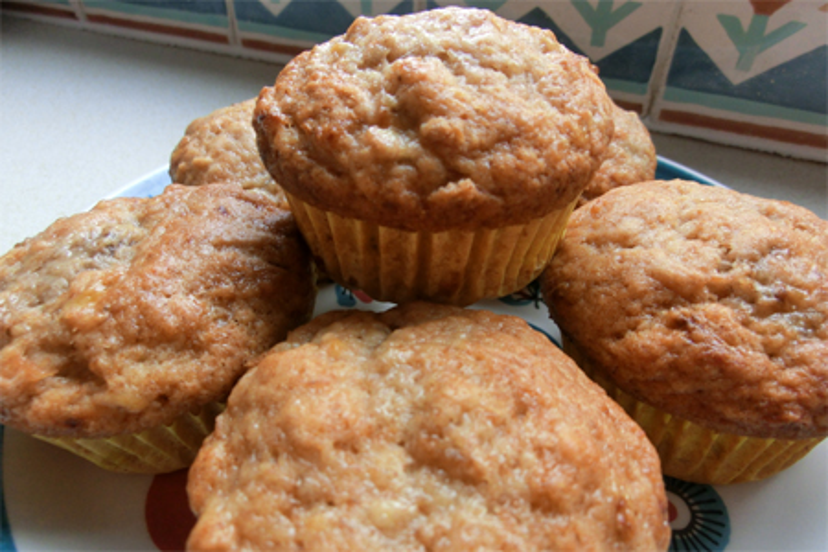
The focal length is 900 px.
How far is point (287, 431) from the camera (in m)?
0.16
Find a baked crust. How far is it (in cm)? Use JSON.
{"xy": [435, 122], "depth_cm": 17.8}
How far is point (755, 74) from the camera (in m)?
0.30
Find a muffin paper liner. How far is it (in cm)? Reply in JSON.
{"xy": [429, 258], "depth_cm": 20.0}
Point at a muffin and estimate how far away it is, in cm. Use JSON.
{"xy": [223, 151], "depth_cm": 23.7}
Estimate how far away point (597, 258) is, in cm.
20.5
